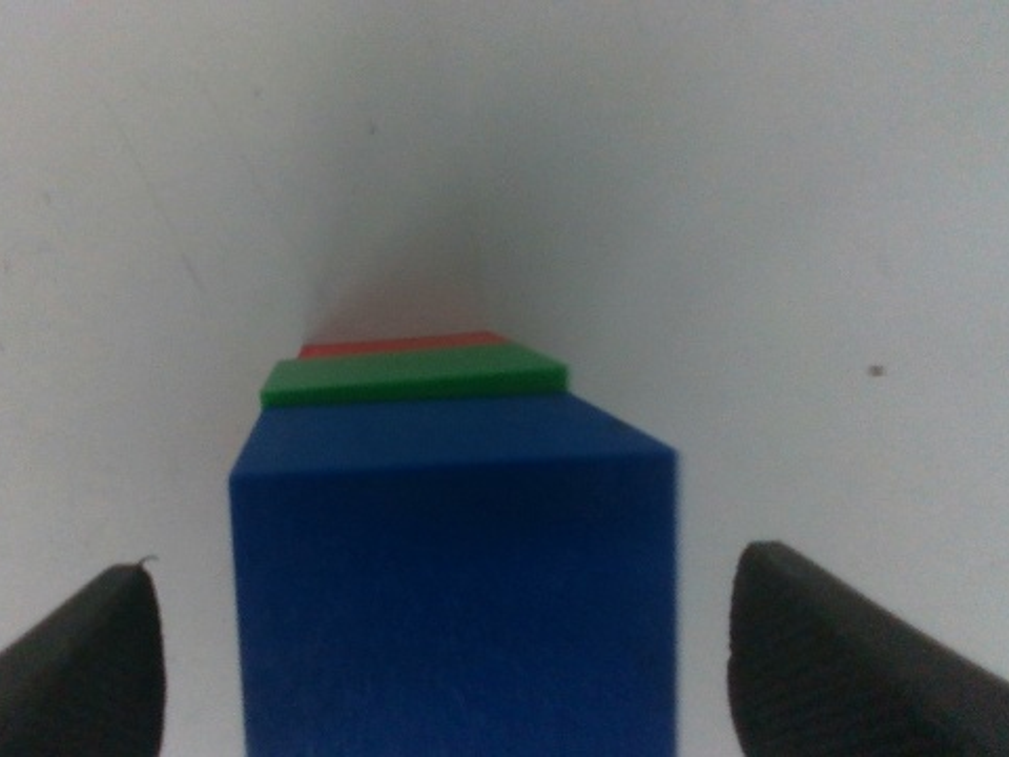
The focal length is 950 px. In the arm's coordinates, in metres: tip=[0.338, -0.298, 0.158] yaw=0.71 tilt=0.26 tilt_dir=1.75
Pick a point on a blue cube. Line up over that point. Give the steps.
Blue cube: pixel (452, 524)
Where the gripper would land: (427, 572)
Gap right in the image: about 0.004 m
Gap up in the image: about 0.007 m
Image right, in the arm's axes = (cos(yaw), sin(yaw)) = (cos(0.71), sin(0.71)) = (0.758, 0.652)
Image up, in the arm's axes = (-sin(yaw), cos(yaw)) = (-0.652, 0.758)
Move = gap right * image right + gap up * image up = 0.004 * (0.758, 0.652) + 0.007 * (-0.652, 0.758) = (-0.002, 0.008) m
Goal = tip + move = (0.338, -0.298) + (-0.002, 0.008) = (0.336, -0.290) m
Length of the move = sqrt((-0.002)^2 + 0.008^2) = 0.008 m
Lined up already (within 0.02 m)? 0.008 < 0.02, so yes
